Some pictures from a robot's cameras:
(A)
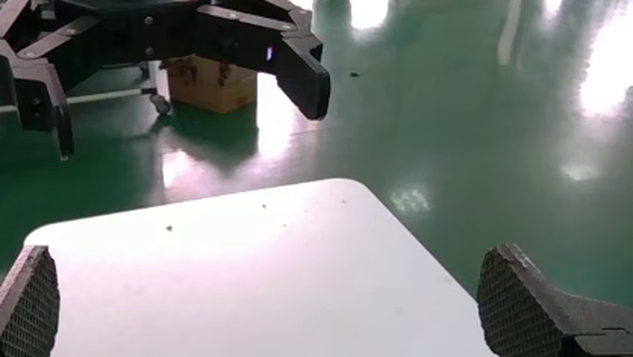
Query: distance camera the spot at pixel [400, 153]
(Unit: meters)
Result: 2.88 m.
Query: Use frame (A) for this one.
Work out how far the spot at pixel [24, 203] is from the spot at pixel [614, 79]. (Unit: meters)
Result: 3.02 m.
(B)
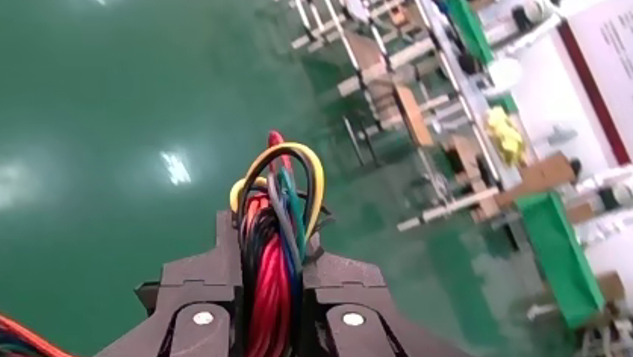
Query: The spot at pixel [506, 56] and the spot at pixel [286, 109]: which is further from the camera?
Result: The spot at pixel [506, 56].
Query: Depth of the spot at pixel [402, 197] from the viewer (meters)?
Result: 4.63 m.
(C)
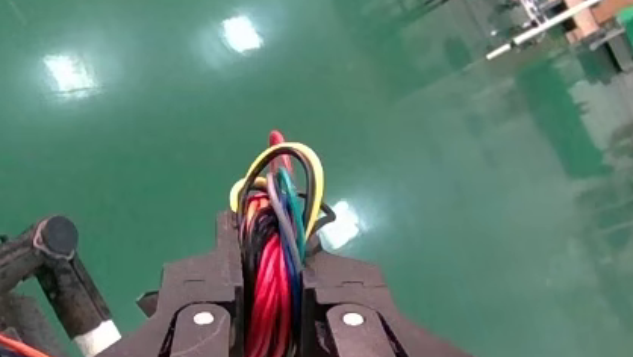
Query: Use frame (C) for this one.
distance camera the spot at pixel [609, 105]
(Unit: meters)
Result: 5.98 m.
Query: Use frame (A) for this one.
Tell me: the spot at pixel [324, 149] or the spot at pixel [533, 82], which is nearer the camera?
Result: The spot at pixel [324, 149].
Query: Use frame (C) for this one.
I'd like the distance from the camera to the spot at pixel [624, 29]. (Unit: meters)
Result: 5.83 m.
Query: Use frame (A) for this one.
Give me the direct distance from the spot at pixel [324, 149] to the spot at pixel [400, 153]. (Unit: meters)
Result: 0.32 m.
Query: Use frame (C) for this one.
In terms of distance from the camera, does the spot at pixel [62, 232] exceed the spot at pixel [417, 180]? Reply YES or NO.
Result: NO.
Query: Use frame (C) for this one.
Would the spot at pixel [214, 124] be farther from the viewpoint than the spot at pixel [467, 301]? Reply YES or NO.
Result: NO.
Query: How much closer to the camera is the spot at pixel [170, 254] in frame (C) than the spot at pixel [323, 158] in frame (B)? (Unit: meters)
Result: 2.04 m.
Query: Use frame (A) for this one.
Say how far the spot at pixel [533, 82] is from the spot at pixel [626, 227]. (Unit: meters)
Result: 1.38 m.
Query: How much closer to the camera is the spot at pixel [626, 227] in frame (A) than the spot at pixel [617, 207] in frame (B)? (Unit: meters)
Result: 3.92 m.
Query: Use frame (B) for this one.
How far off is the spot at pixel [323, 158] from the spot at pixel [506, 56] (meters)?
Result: 4.50 m.
